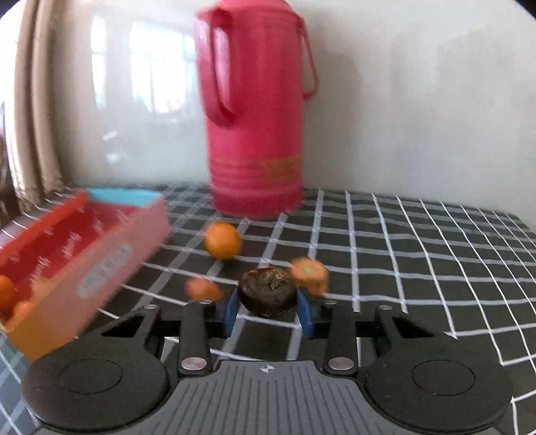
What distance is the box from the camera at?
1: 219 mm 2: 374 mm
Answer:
1: 219 mm
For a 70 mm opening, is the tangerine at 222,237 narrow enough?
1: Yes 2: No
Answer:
1: Yes
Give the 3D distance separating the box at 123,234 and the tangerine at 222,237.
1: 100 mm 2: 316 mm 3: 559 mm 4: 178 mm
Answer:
1: 100 mm
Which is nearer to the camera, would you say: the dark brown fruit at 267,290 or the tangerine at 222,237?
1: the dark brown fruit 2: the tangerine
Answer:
1: the dark brown fruit
